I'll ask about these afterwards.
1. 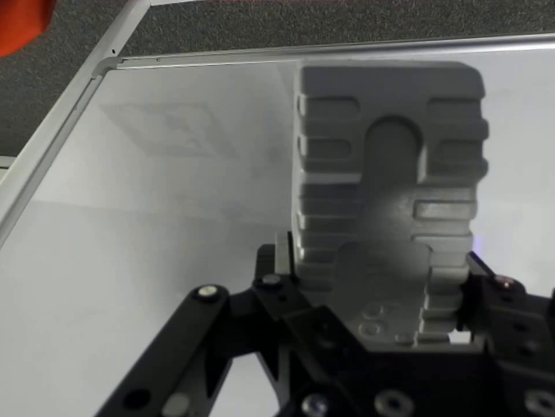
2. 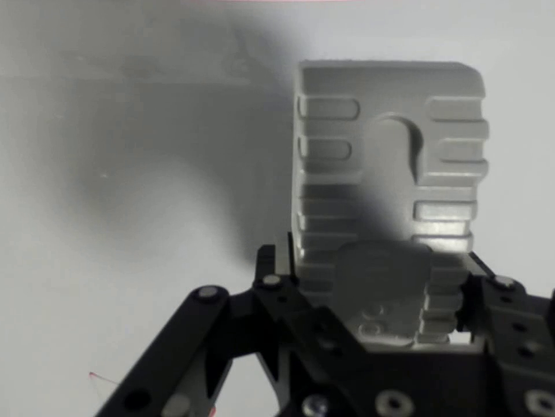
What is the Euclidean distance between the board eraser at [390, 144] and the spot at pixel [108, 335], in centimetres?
24.0 cm

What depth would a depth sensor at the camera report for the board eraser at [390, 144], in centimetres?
12.1 cm

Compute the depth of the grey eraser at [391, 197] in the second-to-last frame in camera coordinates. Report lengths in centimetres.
12.5 cm

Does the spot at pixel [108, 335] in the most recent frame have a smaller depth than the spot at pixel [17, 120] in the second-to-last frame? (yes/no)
yes

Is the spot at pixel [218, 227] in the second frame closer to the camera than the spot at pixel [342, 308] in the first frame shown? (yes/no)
no

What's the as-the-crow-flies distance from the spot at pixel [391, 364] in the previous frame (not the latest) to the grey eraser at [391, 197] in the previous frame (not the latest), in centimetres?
5.0 cm

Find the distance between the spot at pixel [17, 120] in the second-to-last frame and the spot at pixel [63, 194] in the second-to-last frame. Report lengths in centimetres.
258.7 cm

